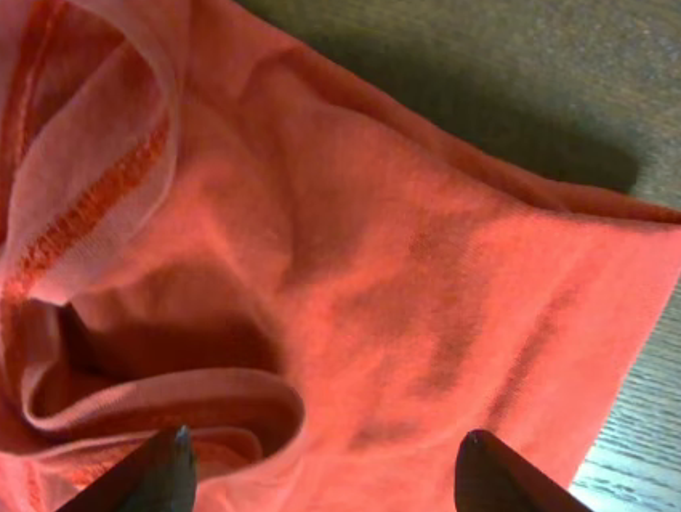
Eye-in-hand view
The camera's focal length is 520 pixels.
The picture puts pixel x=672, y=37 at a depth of 15.2 cm.
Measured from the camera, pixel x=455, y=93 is 15.4 cm away.
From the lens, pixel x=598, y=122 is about 15.8 cm away.
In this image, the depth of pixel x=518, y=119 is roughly 15.7 cm.
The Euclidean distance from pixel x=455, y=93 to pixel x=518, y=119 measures 2.0 cm.
